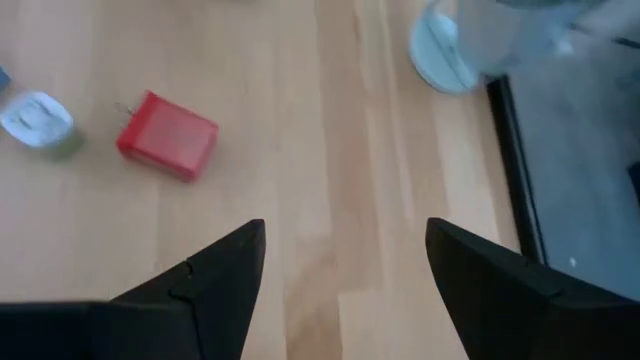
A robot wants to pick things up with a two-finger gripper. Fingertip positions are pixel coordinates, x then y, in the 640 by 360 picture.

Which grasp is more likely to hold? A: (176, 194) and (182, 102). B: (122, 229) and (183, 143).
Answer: A

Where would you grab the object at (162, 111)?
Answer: [[150, 182], [191, 108]]

